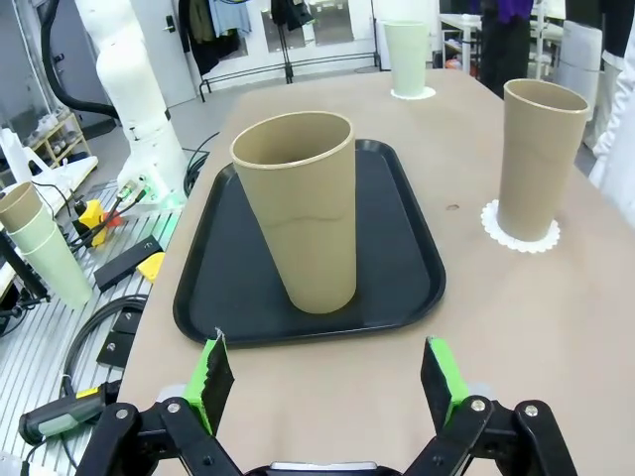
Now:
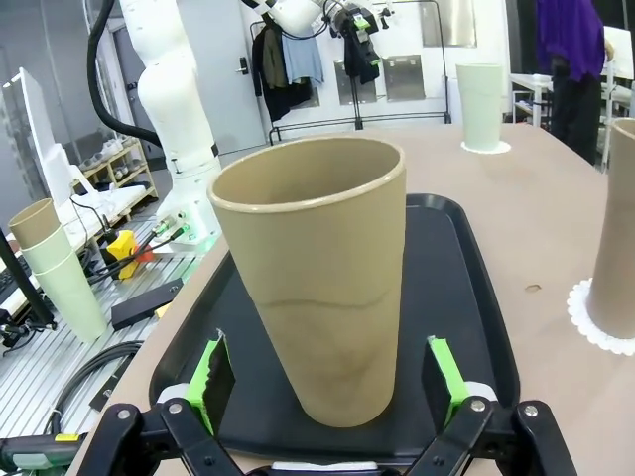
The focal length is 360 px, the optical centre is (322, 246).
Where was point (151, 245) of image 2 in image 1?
[118, 210]
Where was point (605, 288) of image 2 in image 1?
[507, 204]
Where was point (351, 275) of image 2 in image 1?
[327, 200]
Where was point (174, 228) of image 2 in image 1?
[136, 191]
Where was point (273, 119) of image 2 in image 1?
[202, 72]
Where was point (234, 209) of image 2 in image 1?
[256, 168]
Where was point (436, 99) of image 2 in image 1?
[364, 40]
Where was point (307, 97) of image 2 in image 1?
[235, 48]
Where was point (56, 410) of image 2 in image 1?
[65, 374]
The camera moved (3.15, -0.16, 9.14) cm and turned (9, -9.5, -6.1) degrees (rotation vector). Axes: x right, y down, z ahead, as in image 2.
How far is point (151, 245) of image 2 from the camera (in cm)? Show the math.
Same point in image 1: (118, 210)
Lens distortion: too large to triangulate
Depth ≈ 70.6 cm
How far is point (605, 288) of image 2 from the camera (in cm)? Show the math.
Same point in image 1: (507, 204)
Lens distortion: too large to triangulate
Depth ≈ 21.5 cm
